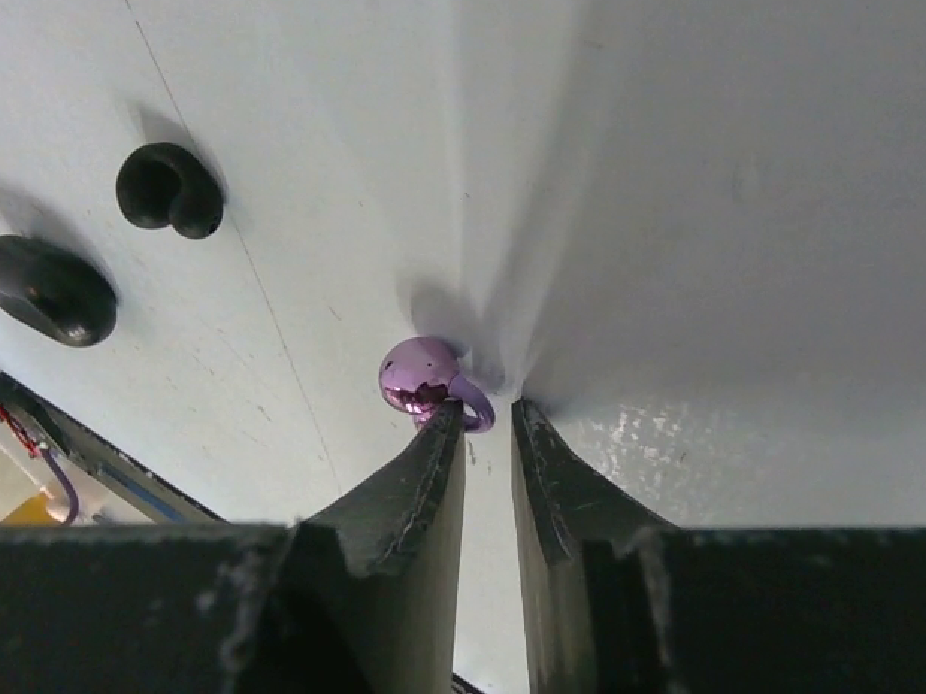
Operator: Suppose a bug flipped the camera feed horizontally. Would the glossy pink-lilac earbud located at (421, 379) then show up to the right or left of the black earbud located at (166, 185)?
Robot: Left
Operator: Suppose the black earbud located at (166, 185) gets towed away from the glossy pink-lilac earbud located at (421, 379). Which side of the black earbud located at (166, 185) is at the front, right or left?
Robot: Left
